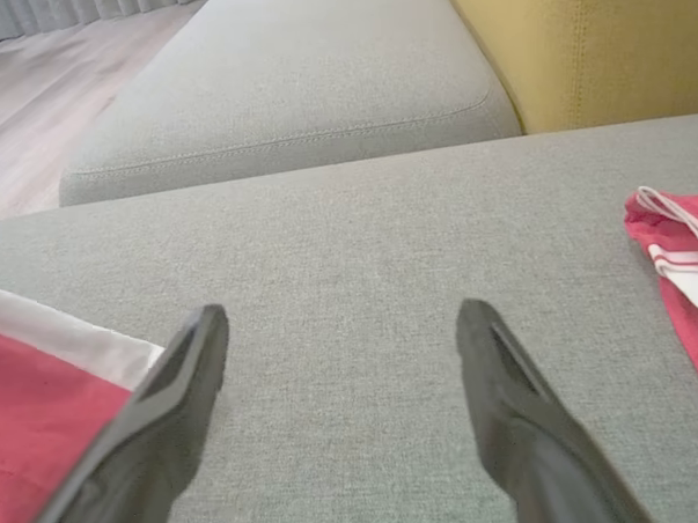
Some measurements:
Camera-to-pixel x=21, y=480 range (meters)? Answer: 0.196 meters
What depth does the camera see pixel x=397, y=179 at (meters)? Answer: 0.418 meters
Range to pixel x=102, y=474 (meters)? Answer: 0.070 meters
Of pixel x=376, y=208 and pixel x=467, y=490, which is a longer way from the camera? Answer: Pixel x=376, y=208
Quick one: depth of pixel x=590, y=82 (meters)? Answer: 0.548 meters
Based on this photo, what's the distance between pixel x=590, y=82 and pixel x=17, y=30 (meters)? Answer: 4.168 meters
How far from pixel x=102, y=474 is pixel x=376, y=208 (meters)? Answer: 0.319 meters
